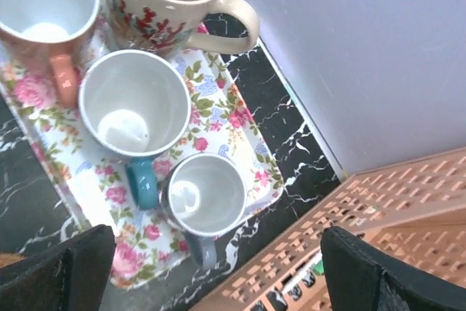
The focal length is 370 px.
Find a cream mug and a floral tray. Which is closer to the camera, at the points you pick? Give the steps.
Cream mug: pixel (159, 8), depth ≈ 27.1 cm
Floral tray: pixel (85, 176), depth ≈ 35.4 cm
Comparison: 27.1 < 35.4
Closer: cream mug
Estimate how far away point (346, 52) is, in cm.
39.9
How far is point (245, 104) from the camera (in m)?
0.417
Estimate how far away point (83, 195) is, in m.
0.352
